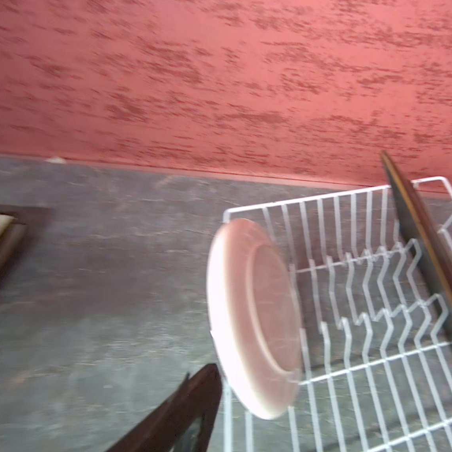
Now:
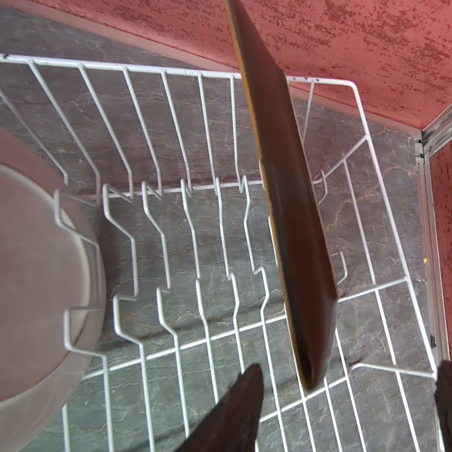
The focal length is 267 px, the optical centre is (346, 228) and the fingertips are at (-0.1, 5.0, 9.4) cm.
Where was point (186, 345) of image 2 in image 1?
[356, 367]
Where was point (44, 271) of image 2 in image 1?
[287, 309]
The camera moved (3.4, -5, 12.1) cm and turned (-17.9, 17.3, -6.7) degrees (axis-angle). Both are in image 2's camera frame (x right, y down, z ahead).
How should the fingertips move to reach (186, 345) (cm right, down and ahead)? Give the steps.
Match in image 1: (356, 367)
Lens distortion: small
Corrected for the turn = (356, 367) rotated by (17.9, -17.3, 6.7) degrees = (266, 272)
Shift in x = 266 - 186 = 80 px
Pixels from centre = 266 - 346 = -80 px
Depth = (focal length * move right - pixels from centre * move ahead) / shift = (267 * 3.4 - (-80) * 12.1) / 80 = (907.8 - (-968)) / 80 = 1875.8 / 80 = 23.4 cm
Right of the camera ≈ -14.0 cm
Down from the camera ≈ 9.7 cm
From the fingertips = (right, down, depth) - fingertips = (-14.0, 9.7, 23.4) - (-0.1, 5.0, 9.4) = (-13.9, 4.7, 14.0) cm
Is that point where the fingertips would close? no
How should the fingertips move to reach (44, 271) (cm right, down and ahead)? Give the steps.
Match in image 1: (287, 309)
Lens distortion: small
Corrected for the turn = (287, 309) rotated by (17.9, -17.3, 6.7) degrees = (192, 214)
Shift in x = 192 - 44 = 148 px
Pixels from centre = 192 - 346 = -154 px
Depth = (focal length * move right - pixels from centre * move ahead) / shift = (267 * 3.4 - (-154) * 12.1) / 148 = (907.8 - (-1863.4)) / 148 = 2771.2 / 148 = 18.7 cm
Right of the camera ≈ -21.3 cm
Down from the camera ≈ 2.8 cm
From the fingertips = (right, down, depth) - fingertips = (-21.3, 2.8, 18.7) - (-0.1, 5.0, 9.4) = (-21.2, -2.2, 9.3) cm
Is that point where the fingertips would close? no
